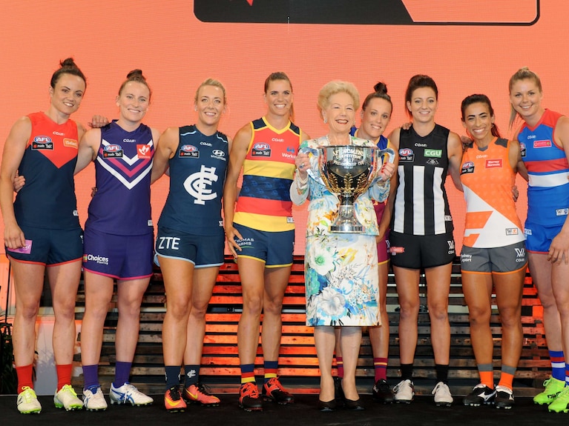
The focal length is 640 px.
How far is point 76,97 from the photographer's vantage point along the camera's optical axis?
10.5 feet

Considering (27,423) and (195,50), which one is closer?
(27,423)

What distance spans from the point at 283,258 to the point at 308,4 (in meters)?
2.35

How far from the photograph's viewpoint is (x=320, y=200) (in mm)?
2961

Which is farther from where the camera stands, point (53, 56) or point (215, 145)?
point (53, 56)

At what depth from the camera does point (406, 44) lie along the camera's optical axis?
15.5 feet

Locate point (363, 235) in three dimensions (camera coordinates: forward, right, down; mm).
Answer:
(2920, 361, 101)

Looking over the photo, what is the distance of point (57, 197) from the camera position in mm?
3132

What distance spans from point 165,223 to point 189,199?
0.17 metres

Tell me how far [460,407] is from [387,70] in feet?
8.30

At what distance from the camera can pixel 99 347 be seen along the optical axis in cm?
317

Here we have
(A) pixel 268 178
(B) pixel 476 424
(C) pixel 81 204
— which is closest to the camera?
(B) pixel 476 424

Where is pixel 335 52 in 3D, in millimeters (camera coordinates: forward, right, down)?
(4740, 378, -1187)

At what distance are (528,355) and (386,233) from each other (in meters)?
1.60

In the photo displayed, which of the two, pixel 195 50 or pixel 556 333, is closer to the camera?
pixel 556 333

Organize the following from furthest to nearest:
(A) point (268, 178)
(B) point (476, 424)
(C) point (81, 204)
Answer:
(C) point (81, 204) > (A) point (268, 178) > (B) point (476, 424)

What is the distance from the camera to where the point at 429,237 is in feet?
10.8

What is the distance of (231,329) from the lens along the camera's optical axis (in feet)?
14.3

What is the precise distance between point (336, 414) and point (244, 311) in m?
0.69

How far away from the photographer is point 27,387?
3.07m

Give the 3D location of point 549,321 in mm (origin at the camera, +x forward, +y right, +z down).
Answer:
(3348, 1387, 567)

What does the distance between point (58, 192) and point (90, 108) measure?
5.46 ft

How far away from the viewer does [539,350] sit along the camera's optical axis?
427 cm
